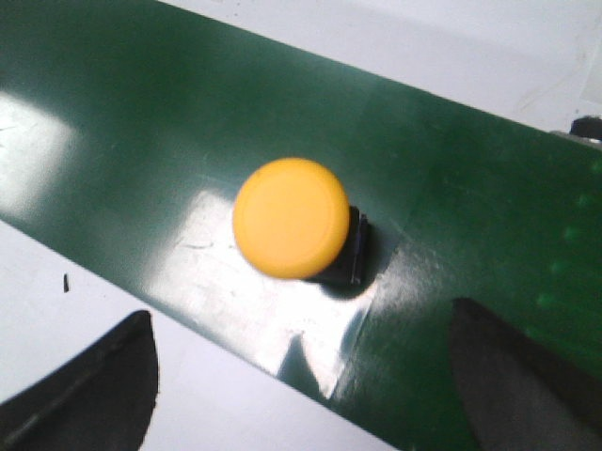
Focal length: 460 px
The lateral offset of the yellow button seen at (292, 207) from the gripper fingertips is 0.005 metres to the left.
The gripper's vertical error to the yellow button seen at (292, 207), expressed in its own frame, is 0.024 metres up.
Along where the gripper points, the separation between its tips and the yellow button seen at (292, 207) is 0.034 metres.
